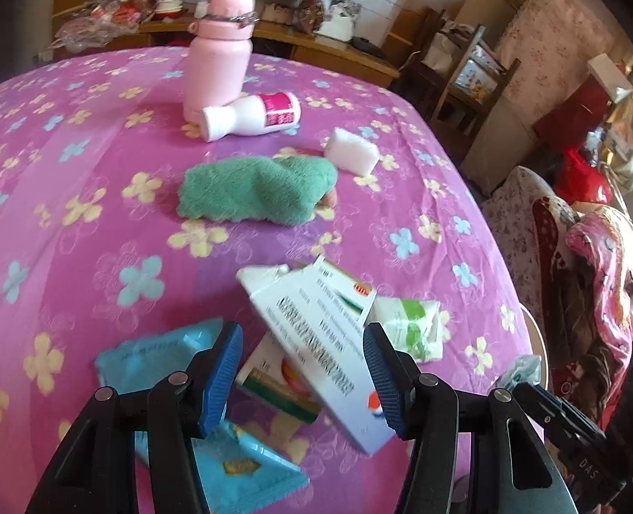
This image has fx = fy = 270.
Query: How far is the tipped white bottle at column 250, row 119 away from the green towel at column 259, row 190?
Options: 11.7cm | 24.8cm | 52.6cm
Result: 11.7cm
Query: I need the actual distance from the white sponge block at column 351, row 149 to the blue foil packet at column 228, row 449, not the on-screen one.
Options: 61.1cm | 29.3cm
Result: 29.3cm
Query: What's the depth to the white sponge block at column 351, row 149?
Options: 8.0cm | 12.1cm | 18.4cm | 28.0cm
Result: 28.0cm
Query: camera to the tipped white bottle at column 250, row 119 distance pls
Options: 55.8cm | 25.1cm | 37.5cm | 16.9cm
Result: 25.1cm
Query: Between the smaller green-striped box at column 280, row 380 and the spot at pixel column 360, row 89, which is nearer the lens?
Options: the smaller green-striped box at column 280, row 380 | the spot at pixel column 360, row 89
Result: the smaller green-striped box at column 280, row 380
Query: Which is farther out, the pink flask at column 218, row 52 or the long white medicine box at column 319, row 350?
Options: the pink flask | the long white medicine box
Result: the pink flask
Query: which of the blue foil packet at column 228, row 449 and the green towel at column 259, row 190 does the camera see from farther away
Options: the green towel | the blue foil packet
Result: the green towel
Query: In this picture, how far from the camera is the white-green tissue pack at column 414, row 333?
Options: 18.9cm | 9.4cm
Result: 18.9cm
